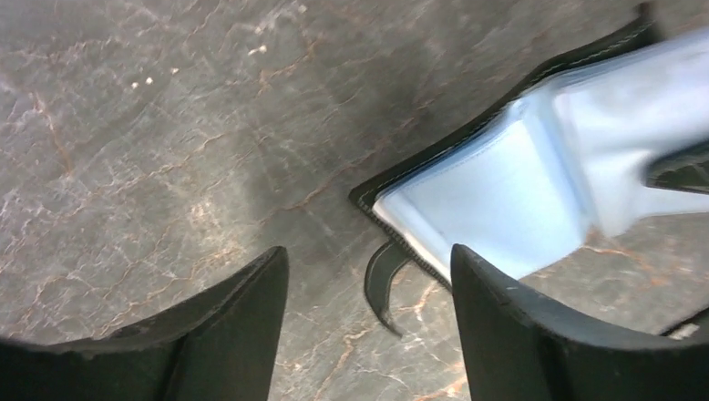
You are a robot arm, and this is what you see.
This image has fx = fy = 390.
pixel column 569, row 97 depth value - 132 mm
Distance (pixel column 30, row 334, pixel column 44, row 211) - 66 mm
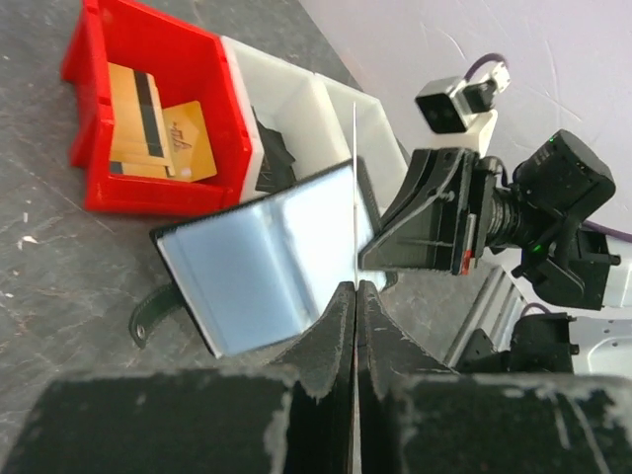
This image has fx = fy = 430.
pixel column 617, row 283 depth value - 351 mm
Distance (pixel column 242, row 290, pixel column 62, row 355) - 124 mm
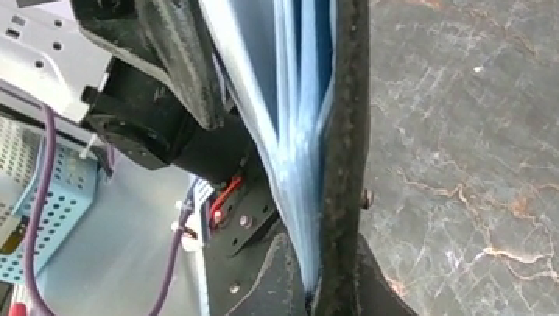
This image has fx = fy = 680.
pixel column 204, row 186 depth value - 643 mm
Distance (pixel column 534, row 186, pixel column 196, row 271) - 333 mm
